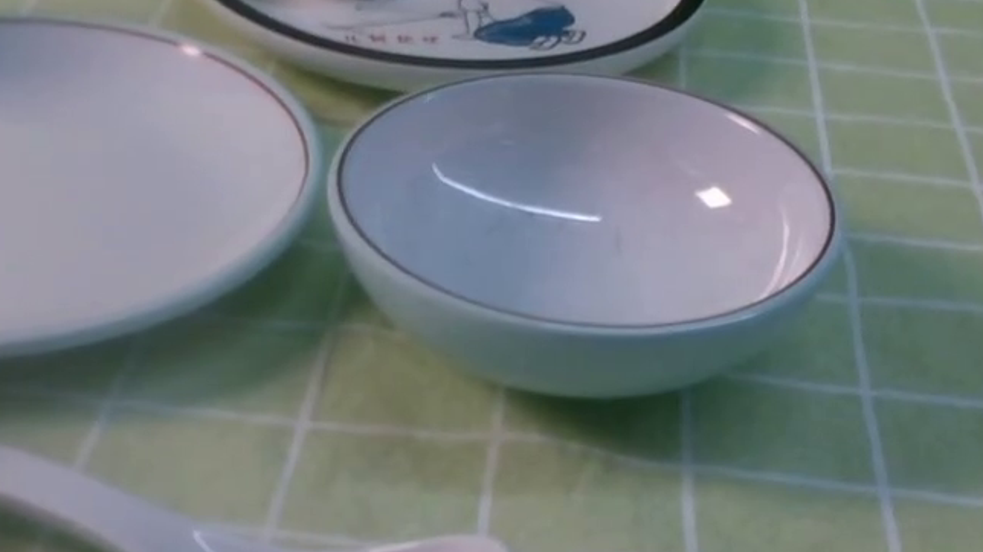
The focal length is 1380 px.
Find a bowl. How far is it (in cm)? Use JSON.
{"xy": [585, 223], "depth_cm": 40.3}
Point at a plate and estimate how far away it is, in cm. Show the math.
Location: (585, 12)
Endpoints: (206, 0), (704, 0)
Apparent span = 704 − 206 = 498 px
True span ≈ 17.3 cm
Distance = focal length × true span ÷ apparent span = 1380 × 17.3 ÷ 498 = 47.9 cm
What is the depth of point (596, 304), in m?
0.386
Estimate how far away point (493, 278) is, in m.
0.386
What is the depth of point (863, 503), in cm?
33.5
